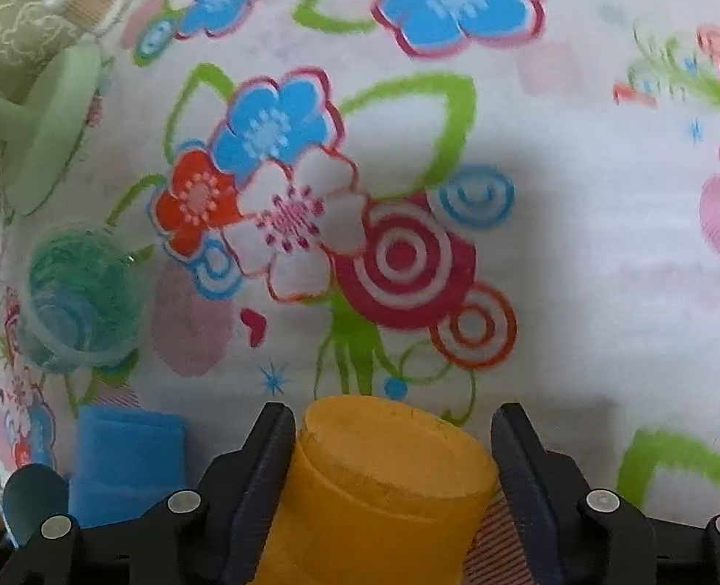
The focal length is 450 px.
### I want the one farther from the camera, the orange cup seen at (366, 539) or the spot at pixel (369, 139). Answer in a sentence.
Measured from the camera, the farther of the orange cup seen at (366, 539) and the spot at pixel (369, 139) is the spot at pixel (369, 139).

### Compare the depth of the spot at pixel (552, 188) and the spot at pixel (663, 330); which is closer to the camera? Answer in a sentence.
The spot at pixel (552, 188) and the spot at pixel (663, 330) differ in depth, and the closer of them is the spot at pixel (663, 330).

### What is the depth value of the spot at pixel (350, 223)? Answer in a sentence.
The camera is separated from the spot at pixel (350, 223) by 0.182 m.

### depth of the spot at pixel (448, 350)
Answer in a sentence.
Relative to the camera, the spot at pixel (448, 350) sits at a depth of 0.158 m.

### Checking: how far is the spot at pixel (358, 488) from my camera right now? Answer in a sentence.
The spot at pixel (358, 488) lies at roughly 0.087 m from the camera.

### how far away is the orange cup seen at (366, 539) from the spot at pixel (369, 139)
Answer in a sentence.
The estimated distance from the orange cup seen at (366, 539) to the spot at pixel (369, 139) is 0.153 m.

